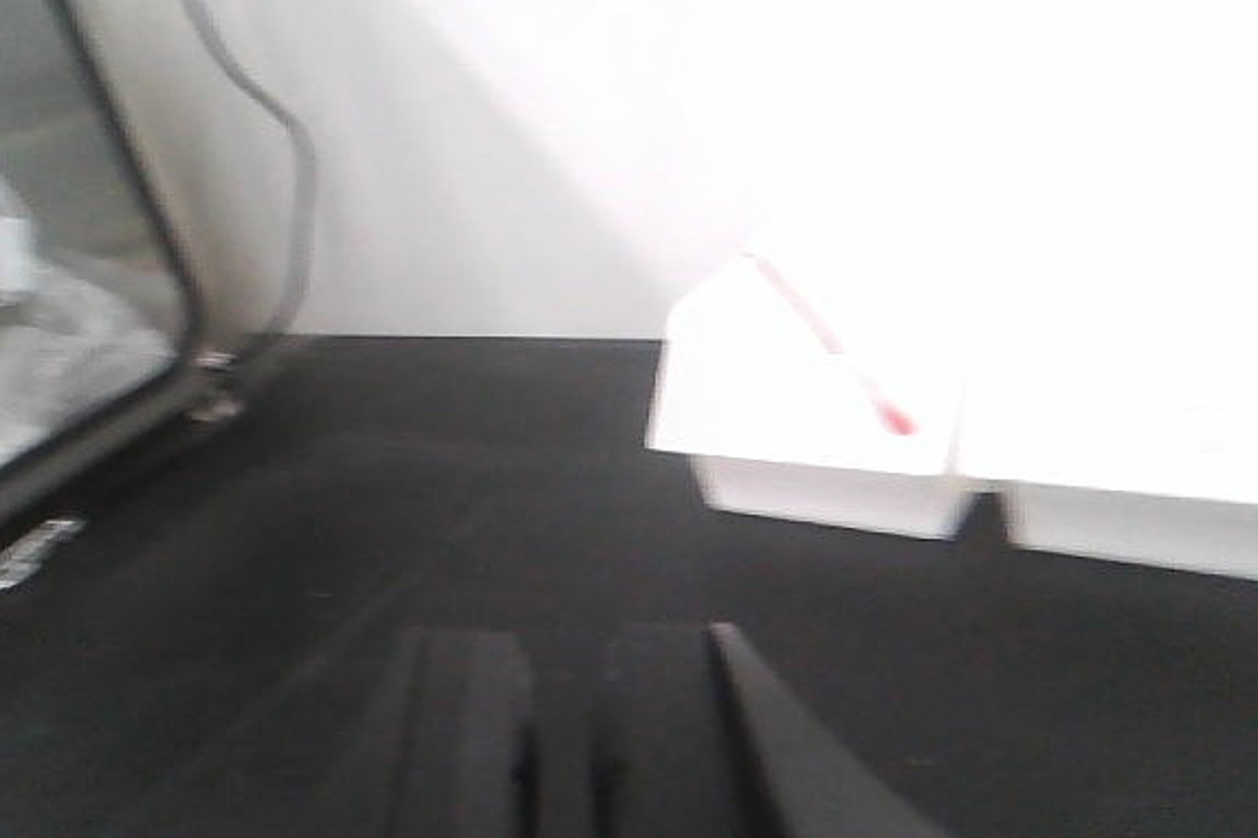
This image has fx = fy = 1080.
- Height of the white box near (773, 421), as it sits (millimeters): 107
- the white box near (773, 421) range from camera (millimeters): 593
